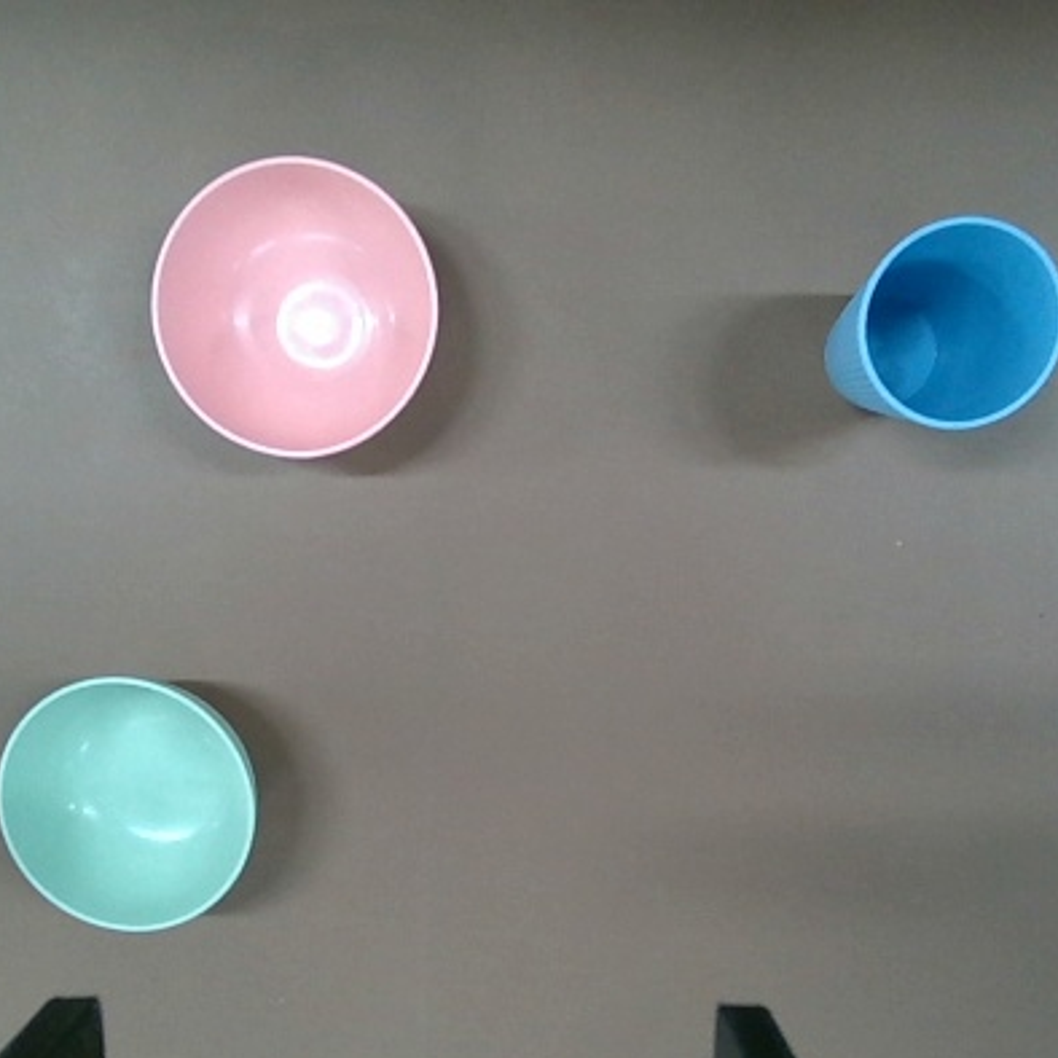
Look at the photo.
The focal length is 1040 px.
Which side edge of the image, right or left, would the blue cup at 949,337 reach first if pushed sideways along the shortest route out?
Right.

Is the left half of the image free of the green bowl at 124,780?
No.

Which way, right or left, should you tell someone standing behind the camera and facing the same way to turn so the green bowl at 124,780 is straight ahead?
Left.

